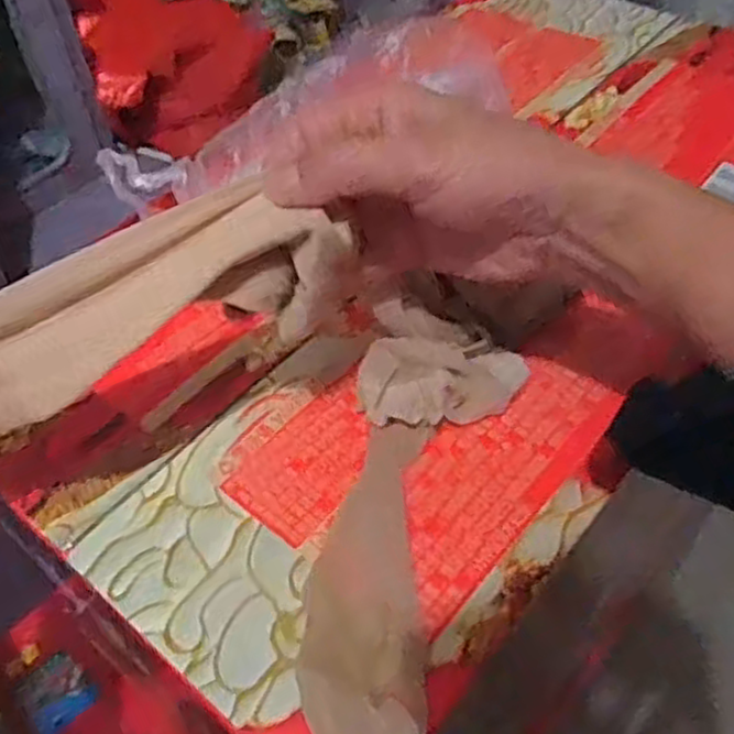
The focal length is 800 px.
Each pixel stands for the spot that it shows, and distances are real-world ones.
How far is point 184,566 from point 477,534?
0.426ft

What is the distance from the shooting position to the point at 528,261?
1.047 feet

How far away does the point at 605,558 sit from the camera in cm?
123.1

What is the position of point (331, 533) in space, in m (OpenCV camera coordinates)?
(-0.016, 0.073, 0.352)

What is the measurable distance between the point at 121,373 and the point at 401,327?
0.503 feet

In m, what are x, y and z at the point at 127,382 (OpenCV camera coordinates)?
(-0.129, 0.008, 0.426)

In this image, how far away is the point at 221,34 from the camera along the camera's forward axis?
1269 mm

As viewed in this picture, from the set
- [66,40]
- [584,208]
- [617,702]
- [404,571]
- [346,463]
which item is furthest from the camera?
[617,702]

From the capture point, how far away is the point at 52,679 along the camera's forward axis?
660 mm

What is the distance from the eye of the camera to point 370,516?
35.8 centimetres

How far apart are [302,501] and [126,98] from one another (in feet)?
2.980

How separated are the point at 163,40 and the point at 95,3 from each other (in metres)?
0.112

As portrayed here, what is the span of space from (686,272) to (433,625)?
16.7cm

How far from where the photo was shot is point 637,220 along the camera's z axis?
29.4 cm

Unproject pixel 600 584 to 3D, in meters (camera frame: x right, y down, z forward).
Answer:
(0.353, 0.331, 1.230)

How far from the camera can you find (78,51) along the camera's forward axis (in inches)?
43.42

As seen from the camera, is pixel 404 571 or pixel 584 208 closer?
pixel 584 208

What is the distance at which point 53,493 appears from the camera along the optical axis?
0.379 metres

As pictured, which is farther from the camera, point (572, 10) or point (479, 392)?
point (572, 10)

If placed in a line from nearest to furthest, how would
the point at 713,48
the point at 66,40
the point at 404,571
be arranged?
the point at 404,571 < the point at 713,48 < the point at 66,40

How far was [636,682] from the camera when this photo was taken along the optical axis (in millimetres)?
1205

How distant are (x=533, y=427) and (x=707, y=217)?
0.139 meters

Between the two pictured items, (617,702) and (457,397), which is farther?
(617,702)
